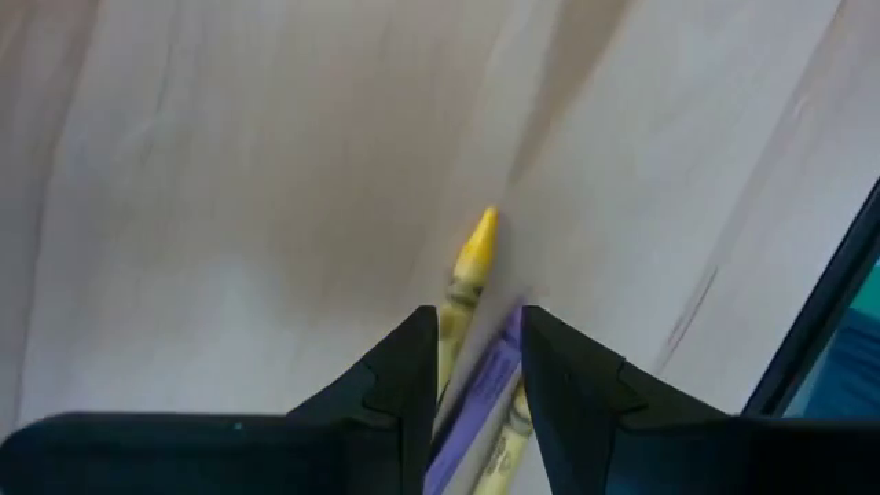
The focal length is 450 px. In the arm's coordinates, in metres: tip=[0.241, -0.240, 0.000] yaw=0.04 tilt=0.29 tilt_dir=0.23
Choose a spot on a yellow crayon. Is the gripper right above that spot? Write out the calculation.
Yellow crayon: at (477, 249)
Going straight down, the gripper lands at: (476, 319)
Offset right in the picture ≈ 0.001 m
Offset up in the picture ≈ 0.019 m
Picture right, in the arm's axes = (cos(yaw), sin(yaw)) = (cos(0.04), sin(0.04)) = (0.999, 0.040)
Picture up, in the arm's axes = (-sin(yaw), cos(yaw)) = (-0.040, 0.999)
Move = offset right × picture right + offset up × picture up = 0.001 × (0.999, 0.040) + 0.019 × (-0.040, 0.999) = (0.000, 0.019) m
Goal = tip + move = (0.241, -0.240) + (0.000, 0.019) = (0.241, -0.221) m
Length of the move = √(0.000² + 0.019²) = 0.019 m
Lined up (within 0.02 m)? 0.019 < 0.02, so yes
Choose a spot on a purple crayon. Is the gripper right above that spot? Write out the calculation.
Purple crayon: at (502, 356)
Going straight down, the gripper lands at: (476, 319)
Offset right in the picture ≈ 0.009 m
Offset up in the picture ≈ -0.012 m
Picture right, in the arm's axes = (cos(yaw), sin(yaw)) = (cos(0.04), sin(0.04)) = (0.999, 0.040)
Picture up, in the arm's axes = (-sin(yaw), cos(yaw)) = (-0.040, 0.999)
Move = offset right × picture right + offset up × picture up = 0.009 × (0.999, 0.040) + (-0.012) × (-0.040, 0.999) = (0.009, -0.012) m
Goal = tip + move = (0.241, -0.240) + (0.009, -0.012) = (0.250, -0.252) m
Length of the move = √(0.009² + (-0.012)²) = 0.015 m
Lined up (within 0.02 m)? 0.015 < 0.02, so yes
